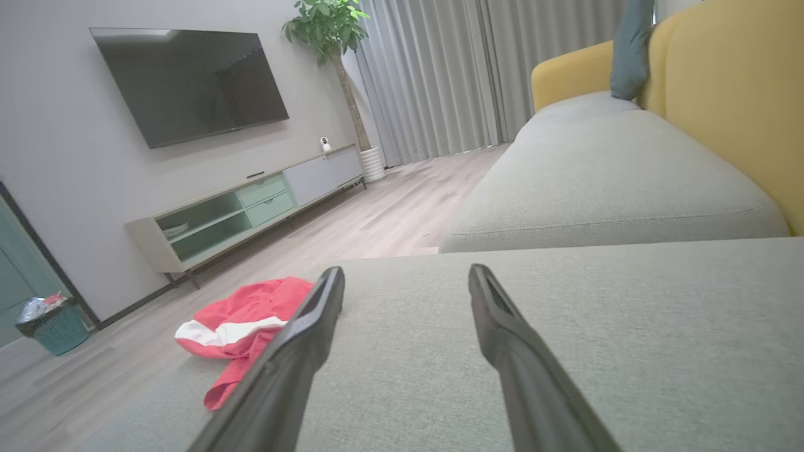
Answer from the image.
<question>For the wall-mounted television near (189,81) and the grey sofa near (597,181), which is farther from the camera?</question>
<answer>wall-mounted television</answer>
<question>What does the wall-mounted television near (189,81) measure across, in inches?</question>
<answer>28.6</answer>
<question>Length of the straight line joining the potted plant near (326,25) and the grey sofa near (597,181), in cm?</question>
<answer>326.7</answer>
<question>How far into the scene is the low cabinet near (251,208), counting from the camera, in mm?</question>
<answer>2183</answer>
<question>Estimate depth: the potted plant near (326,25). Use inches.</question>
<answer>114.6</answer>
